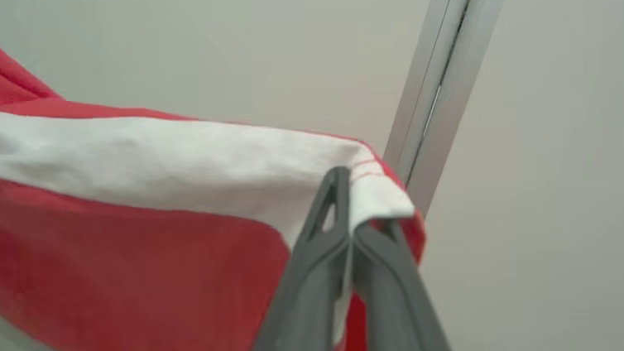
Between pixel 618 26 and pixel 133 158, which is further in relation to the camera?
pixel 618 26

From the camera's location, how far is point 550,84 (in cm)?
39.5

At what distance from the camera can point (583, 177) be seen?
0.400 m

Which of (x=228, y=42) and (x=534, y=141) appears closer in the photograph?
(x=534, y=141)

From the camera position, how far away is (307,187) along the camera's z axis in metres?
0.135

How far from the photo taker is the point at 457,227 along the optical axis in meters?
0.465

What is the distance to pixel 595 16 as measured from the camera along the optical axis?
365 millimetres

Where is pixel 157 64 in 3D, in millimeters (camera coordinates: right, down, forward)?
(-212, -155, 579)

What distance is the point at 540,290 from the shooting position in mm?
441

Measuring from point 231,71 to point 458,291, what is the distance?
1.304 ft

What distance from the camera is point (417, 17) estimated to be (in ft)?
1.420

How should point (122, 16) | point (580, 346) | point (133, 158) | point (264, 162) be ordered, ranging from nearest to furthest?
point (264, 162)
point (133, 158)
point (580, 346)
point (122, 16)

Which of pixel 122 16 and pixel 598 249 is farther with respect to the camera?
pixel 122 16

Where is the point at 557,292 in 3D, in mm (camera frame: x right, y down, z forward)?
(277, 133, 434)

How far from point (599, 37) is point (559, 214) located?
18.9 centimetres

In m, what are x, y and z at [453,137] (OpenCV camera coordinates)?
(0.161, -0.043, 0.446)

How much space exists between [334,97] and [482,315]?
0.318m

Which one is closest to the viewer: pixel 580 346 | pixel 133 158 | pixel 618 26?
pixel 133 158

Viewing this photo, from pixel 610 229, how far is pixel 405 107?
0.842 ft

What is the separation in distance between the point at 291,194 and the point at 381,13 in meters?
0.371

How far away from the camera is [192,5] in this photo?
0.538m

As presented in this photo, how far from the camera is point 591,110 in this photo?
0.384 meters

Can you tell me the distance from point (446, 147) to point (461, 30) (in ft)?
0.428
